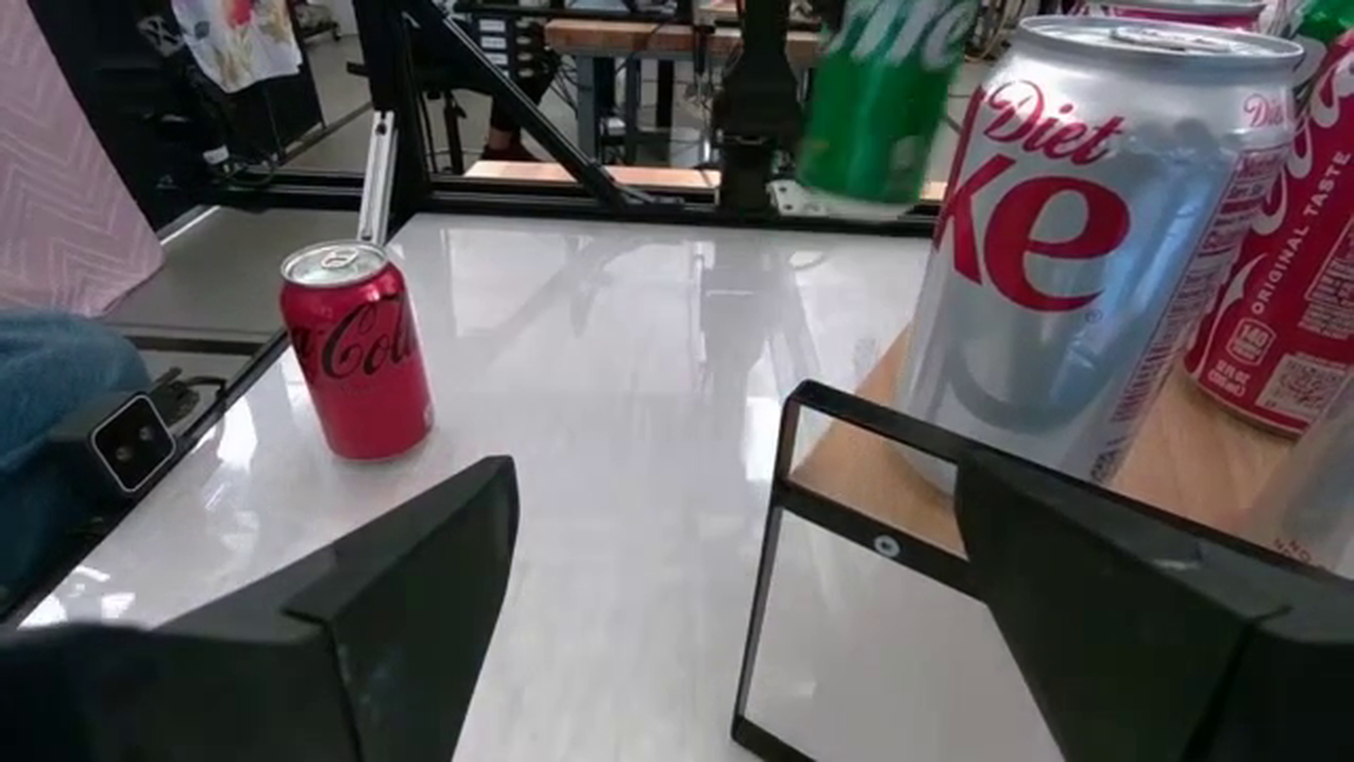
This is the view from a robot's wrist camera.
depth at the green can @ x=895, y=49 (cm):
30.0
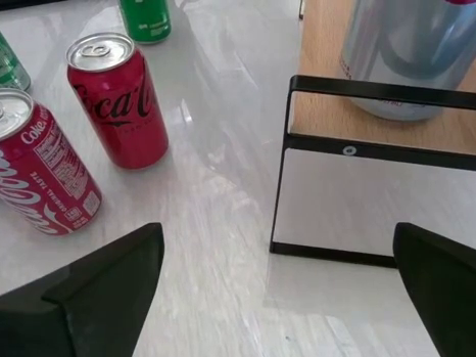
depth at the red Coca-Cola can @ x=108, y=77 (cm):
25.6
